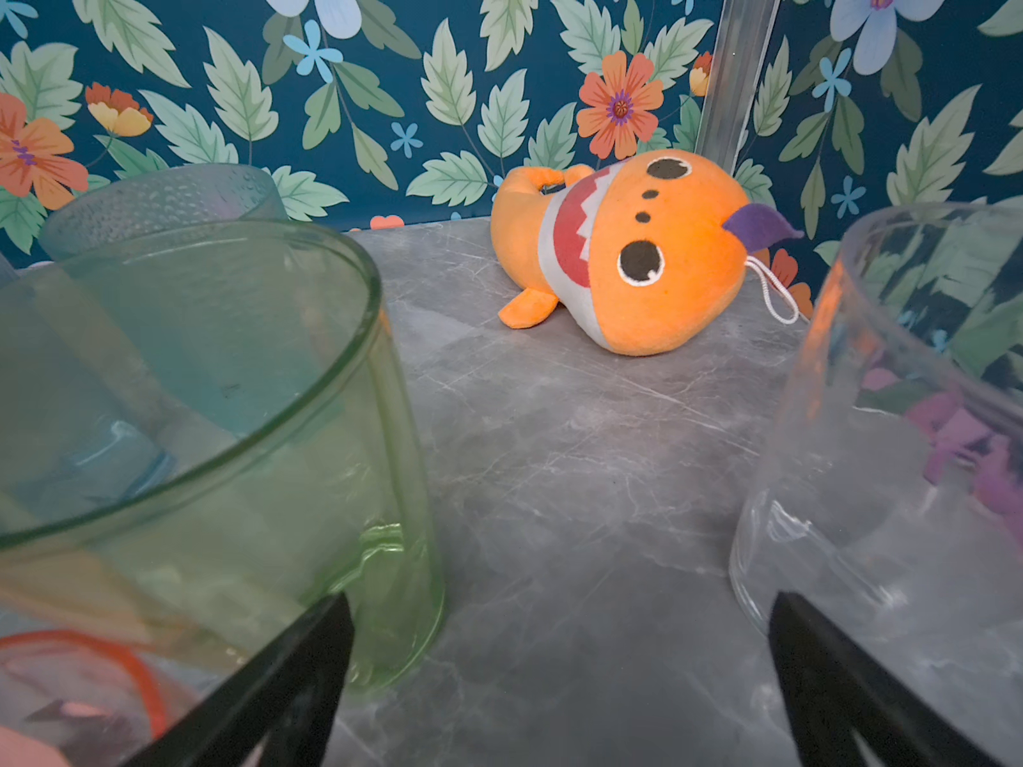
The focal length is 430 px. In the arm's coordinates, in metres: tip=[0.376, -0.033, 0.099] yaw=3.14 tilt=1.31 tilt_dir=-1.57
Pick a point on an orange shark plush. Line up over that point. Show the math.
Orange shark plush: pixel (633, 246)
Going straight down, the gripper lands at: (555, 723)
Offset right in the image ~ 0.043 m
Offset up in the image ~ 0.174 m
Image right, in the arm's axes = (cos(yaw), sin(yaw)) = (cos(3.14), sin(3.14)) = (-1.000, 0.002)
Image up, in the arm's axes = (-sin(yaw), cos(yaw)) = (-0.002, -1.000)
Move = offset right * image right + offset up * image up = 0.043 * (-1.000, 0.002) + 0.174 * (-0.002, -1.000) = (-0.043, -0.174) m
New position = tip + move = (0.376, -0.033) + (-0.043, -0.174) = (0.333, -0.207) m
Distance to move = sqrt((-0.043)**2 + (-0.174)**2) = 0.179 m
Lined up before moving (within 0.02 m)? 0.179 >= 0.02, so no
